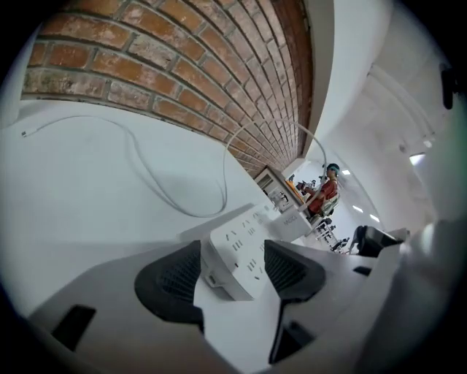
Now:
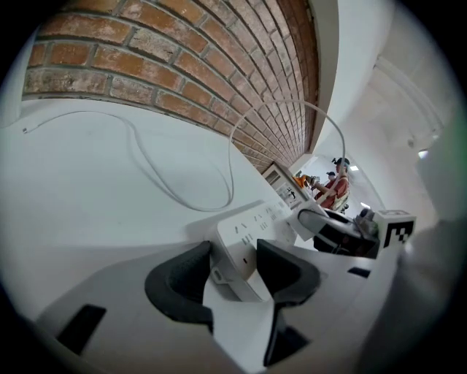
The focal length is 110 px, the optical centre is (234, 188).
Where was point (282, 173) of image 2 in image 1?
[274, 177]
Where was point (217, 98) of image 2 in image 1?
[213, 106]
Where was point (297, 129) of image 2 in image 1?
[290, 135]
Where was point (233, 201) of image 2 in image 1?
[227, 207]
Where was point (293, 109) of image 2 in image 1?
[287, 116]
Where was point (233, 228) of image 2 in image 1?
[225, 235]
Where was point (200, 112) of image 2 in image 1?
[195, 118]
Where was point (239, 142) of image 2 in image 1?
[233, 147]
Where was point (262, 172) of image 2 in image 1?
[255, 176]
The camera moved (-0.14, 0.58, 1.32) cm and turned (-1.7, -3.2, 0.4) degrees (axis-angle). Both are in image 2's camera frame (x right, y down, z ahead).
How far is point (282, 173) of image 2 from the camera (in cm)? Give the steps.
In image 1: (274, 177)
Lens distortion: small
Corrected for the turn = (274, 177) rotated by (1.7, 3.2, -0.4) degrees = (281, 173)
Disparity in x = 281 - 282 = -1 px, too small to triangulate
Estimated depth ~ 128.9 cm
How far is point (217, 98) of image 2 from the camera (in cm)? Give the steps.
In image 1: (213, 106)
Lens distortion: too large to triangulate
Estimated depth ~ 32.4 cm
